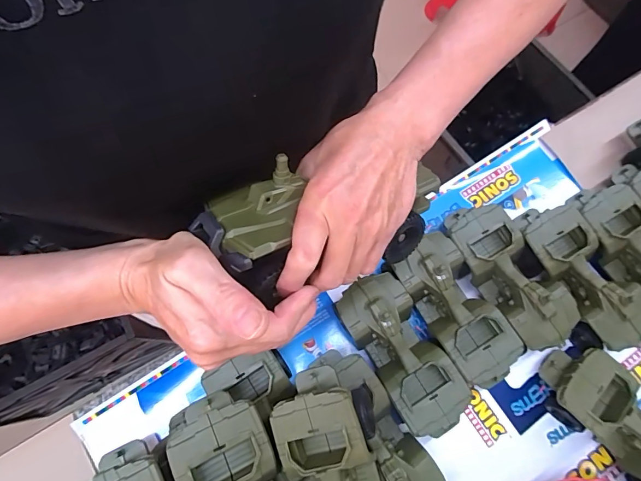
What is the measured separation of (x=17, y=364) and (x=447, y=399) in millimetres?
1038

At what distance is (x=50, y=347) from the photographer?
975 mm

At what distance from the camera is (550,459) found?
1.425ft

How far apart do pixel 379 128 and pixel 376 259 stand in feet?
0.289

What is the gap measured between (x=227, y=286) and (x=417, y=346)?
0.292 m

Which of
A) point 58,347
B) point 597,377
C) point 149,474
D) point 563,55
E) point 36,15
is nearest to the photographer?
point 36,15

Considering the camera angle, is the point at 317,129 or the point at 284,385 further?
the point at 284,385

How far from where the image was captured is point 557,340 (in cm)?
41.2

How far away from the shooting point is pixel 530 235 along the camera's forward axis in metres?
0.450

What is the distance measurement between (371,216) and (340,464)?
219 millimetres

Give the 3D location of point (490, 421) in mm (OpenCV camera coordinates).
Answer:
(205, 217, 449)

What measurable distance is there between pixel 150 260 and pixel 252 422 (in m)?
0.190

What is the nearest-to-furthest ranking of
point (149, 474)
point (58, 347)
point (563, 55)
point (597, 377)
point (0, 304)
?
point (0, 304), point (149, 474), point (597, 377), point (58, 347), point (563, 55)

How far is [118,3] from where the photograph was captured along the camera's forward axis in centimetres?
12.9

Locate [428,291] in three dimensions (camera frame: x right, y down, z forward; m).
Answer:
(0.130, 0.061, 0.451)

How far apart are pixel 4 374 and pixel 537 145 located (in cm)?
122.7

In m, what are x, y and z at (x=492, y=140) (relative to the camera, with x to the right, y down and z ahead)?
(0.534, -0.310, 1.153)

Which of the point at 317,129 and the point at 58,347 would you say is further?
the point at 58,347

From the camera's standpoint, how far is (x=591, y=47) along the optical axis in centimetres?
102.3

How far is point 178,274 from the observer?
20.4 cm

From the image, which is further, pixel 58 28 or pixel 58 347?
pixel 58 347

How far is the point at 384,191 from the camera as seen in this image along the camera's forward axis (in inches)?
9.43

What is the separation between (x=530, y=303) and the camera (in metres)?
0.415
